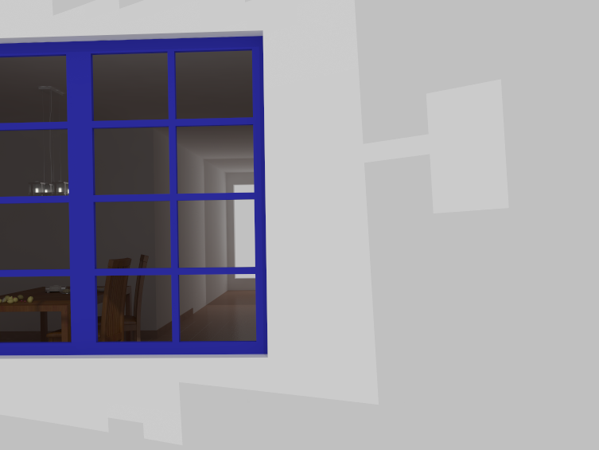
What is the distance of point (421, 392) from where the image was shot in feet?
10.1

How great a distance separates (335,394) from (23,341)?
6.20 m

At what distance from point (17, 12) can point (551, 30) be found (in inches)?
91.8

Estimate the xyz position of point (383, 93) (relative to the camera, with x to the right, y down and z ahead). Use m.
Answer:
(0.36, -0.57, 3.08)

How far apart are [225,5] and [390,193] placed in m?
1.09

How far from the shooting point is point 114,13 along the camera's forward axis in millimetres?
3115

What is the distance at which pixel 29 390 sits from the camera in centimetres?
311

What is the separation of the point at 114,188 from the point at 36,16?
535 centimetres

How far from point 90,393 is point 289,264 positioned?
106 centimetres

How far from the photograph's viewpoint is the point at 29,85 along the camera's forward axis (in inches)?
230

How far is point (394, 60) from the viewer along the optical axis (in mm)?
3081

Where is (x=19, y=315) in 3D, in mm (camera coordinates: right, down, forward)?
(-3366, 1080, 8370)

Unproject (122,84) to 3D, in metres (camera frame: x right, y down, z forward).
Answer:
(-1.47, -1.17, 5.87)

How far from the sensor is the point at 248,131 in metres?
8.74

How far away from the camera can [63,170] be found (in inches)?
329

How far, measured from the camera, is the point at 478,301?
306 centimetres

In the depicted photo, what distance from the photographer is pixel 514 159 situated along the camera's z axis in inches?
121

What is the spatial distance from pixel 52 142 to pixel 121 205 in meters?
1.12
